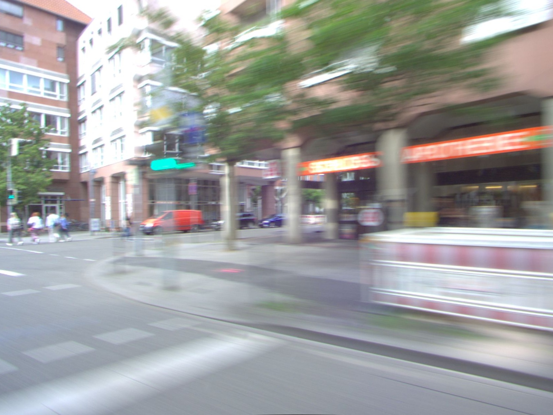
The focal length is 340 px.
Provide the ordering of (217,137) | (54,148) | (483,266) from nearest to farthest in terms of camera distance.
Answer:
(483,266)
(217,137)
(54,148)

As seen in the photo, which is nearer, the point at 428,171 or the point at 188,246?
the point at 428,171

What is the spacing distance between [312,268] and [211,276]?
8.57ft

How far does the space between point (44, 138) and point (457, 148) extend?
38.5m

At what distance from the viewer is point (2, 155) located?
28.9 m

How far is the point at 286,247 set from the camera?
1424 cm

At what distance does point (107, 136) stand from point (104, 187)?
5.47 metres

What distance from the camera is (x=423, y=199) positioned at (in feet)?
44.6

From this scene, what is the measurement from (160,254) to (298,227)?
5.82 m

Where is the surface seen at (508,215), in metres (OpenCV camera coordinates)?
(9.55, 0.31, 13.40)

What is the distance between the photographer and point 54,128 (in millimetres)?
32800

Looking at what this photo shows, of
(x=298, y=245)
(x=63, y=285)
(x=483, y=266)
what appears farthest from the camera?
(x=298, y=245)

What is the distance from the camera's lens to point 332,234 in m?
17.0

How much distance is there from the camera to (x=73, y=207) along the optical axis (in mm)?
37886

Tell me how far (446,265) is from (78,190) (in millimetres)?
41501

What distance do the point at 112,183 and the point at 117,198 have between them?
136 cm

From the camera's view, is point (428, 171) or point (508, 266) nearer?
point (508, 266)

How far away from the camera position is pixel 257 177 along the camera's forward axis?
3570 cm

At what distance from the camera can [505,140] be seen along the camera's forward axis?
366 inches

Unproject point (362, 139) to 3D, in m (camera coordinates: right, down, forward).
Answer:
(3.98, -3.02, 15.56)

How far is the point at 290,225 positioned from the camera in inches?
606

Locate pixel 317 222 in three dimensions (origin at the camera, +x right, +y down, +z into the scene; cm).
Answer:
(532, 187, 4306)

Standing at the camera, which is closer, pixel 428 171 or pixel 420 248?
pixel 420 248
